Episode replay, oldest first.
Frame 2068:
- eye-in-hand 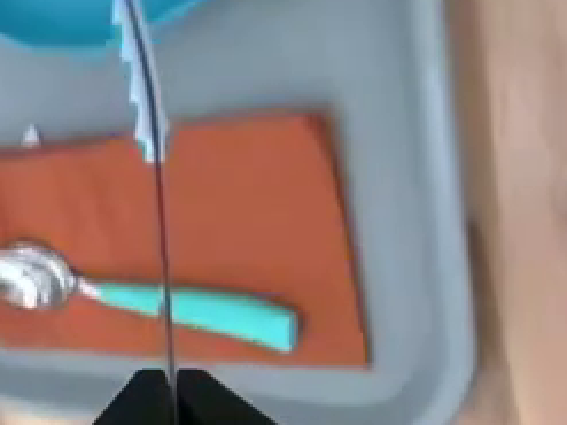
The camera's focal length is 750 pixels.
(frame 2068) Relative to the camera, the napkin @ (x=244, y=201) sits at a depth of 0.34 meters.
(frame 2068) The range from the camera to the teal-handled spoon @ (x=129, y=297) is 0.38 meters.
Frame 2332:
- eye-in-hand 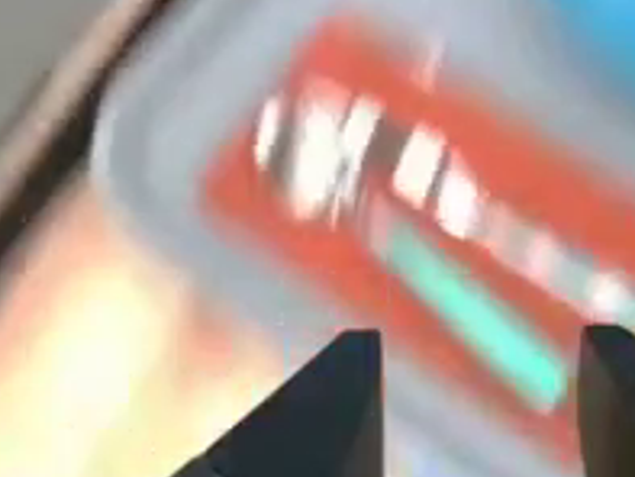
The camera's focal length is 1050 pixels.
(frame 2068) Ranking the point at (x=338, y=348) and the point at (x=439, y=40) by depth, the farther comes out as the point at (x=338, y=348).
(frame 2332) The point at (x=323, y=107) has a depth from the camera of 0.53 meters.
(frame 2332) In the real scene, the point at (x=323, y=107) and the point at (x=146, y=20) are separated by 0.12 meters, point to point.
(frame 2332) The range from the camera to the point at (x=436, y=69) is 0.53 meters.
